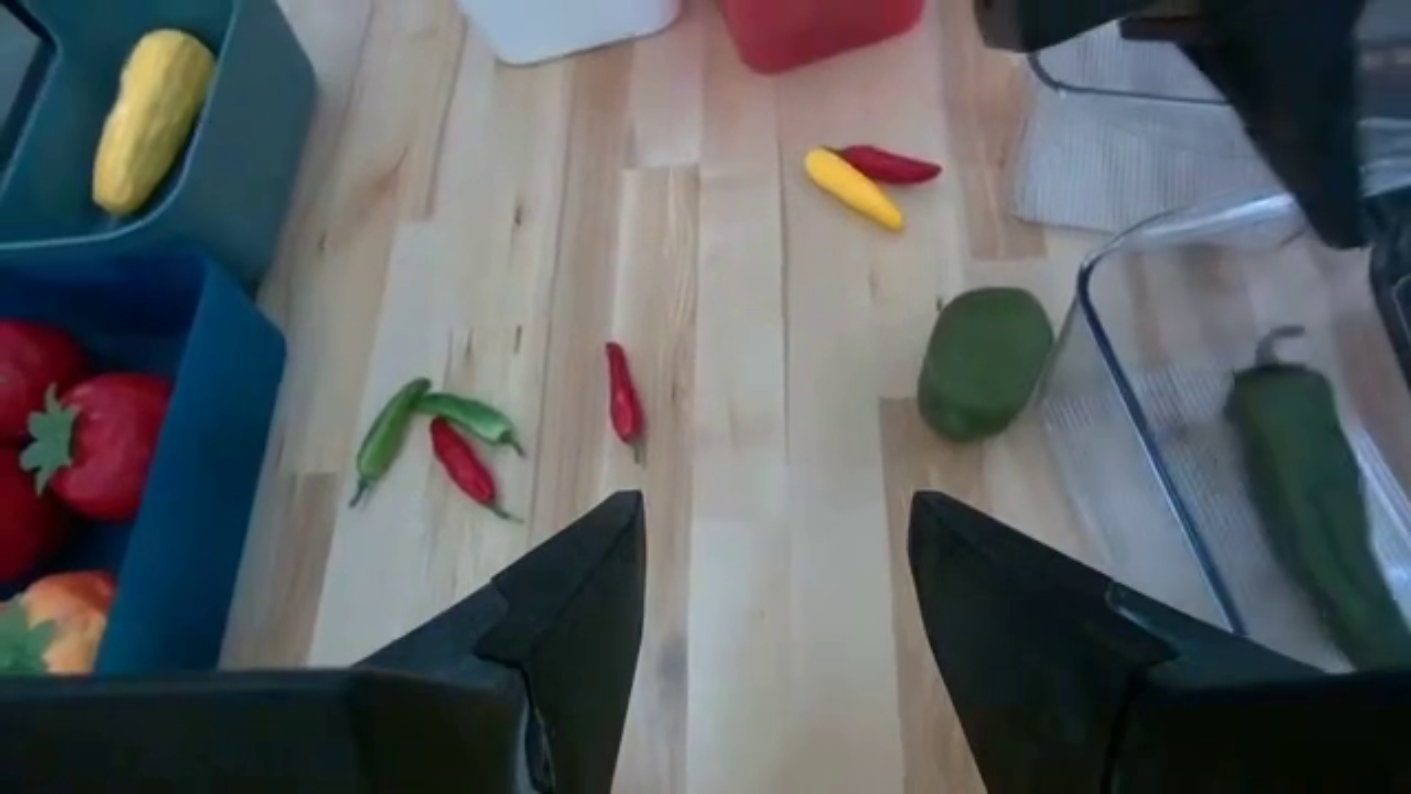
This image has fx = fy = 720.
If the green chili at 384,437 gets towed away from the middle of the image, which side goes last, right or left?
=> right
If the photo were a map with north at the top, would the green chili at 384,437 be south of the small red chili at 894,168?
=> yes
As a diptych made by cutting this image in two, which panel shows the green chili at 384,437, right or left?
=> left
